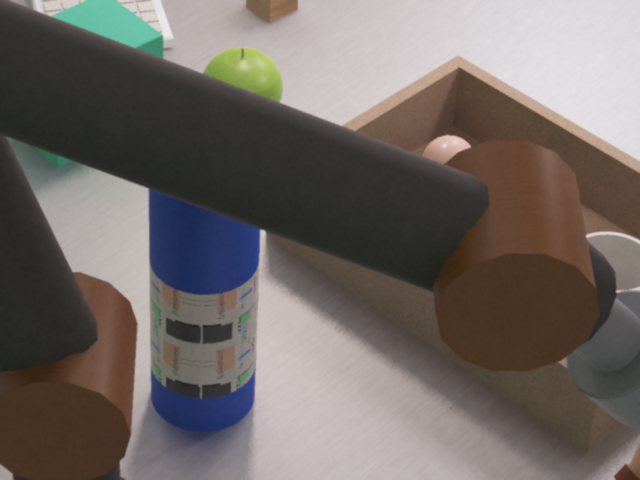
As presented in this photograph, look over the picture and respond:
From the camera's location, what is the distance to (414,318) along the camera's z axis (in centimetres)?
182.7

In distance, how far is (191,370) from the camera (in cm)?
169.2

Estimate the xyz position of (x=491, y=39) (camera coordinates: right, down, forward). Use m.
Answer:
(0.179, -0.209, 2.179)

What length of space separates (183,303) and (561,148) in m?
0.480

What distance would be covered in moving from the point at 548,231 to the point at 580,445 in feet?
1.540

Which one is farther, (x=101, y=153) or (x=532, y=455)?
(x=532, y=455)

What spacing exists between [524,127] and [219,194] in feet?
2.398

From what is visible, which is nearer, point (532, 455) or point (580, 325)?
point (580, 325)

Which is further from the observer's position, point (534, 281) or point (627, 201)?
point (627, 201)

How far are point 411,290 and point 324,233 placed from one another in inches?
19.65

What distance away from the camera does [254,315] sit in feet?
5.548

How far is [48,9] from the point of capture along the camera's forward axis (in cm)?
215.5

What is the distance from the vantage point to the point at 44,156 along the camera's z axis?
6.567 feet

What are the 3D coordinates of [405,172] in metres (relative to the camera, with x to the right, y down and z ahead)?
(0.054, -0.043, 1.322)

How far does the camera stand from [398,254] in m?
1.324

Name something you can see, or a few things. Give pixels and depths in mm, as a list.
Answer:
- bottle (201,314): 1650 mm

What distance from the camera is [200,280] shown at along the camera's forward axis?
64.05 inches

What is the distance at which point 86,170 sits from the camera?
1989mm
